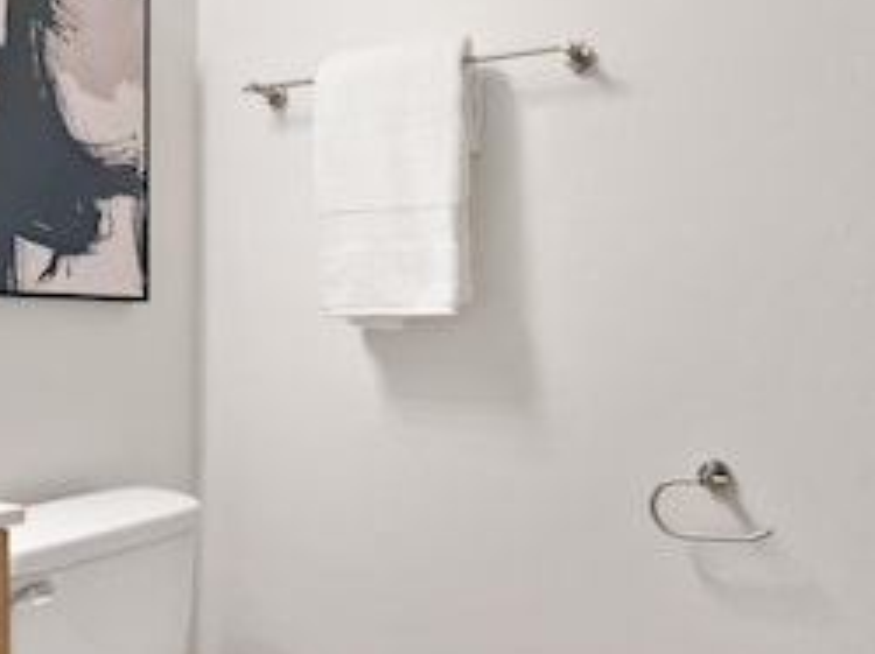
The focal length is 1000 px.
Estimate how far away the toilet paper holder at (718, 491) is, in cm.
150.4
